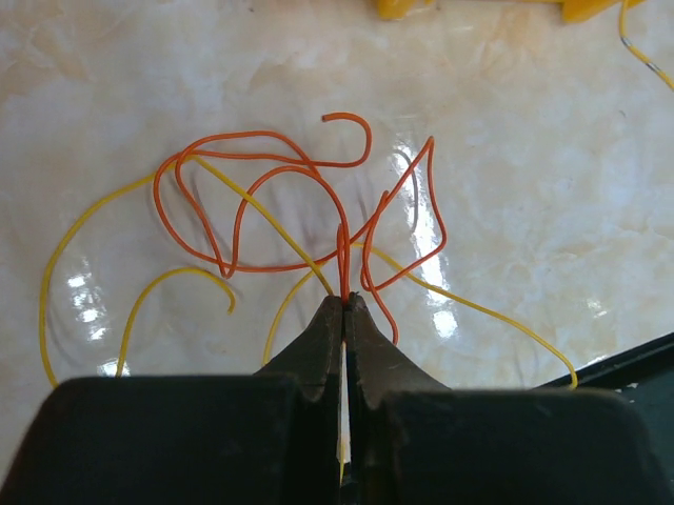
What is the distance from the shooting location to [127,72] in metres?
0.158

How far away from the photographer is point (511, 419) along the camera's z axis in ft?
0.104

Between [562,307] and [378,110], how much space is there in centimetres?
13.8

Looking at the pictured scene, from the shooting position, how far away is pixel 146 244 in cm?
16.6

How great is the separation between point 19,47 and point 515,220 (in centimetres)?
21.8

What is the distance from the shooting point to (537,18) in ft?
0.627

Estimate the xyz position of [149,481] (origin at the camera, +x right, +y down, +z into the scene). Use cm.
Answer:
(-1.4, 1.7, 2.9)

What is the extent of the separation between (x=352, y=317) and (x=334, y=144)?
0.288 ft

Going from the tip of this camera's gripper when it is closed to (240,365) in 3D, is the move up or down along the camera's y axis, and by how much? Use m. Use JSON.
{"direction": "down", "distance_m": 0.030}

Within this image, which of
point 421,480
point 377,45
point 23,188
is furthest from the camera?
point 377,45

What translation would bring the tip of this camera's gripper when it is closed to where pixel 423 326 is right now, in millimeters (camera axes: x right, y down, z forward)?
(38, 16, 48)

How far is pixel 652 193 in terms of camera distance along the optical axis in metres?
0.216

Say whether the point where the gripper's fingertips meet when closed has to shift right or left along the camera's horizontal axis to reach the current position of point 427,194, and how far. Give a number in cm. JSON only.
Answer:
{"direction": "right", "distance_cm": 3.8}

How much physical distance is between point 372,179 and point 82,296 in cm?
12.9

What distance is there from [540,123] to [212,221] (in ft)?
0.526

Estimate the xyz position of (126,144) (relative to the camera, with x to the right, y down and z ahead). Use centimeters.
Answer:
(-8.5, -4.3, 16.1)

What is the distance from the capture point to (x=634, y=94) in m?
0.207

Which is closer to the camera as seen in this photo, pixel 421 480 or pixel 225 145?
pixel 421 480

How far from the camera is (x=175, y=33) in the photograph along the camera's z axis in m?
0.160

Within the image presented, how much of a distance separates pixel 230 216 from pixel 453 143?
10.6 centimetres

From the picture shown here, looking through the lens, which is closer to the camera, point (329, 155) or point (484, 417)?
point (484, 417)

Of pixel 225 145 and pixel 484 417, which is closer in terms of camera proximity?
pixel 484 417

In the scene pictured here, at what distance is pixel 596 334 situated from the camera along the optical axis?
0.219 m

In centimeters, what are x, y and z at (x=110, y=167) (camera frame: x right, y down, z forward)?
(-9.1, -3.4, 16.0)

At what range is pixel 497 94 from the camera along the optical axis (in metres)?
0.191

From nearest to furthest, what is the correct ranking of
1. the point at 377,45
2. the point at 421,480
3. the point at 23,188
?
the point at 421,480, the point at 23,188, the point at 377,45

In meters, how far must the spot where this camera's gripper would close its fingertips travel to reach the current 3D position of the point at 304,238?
0.044
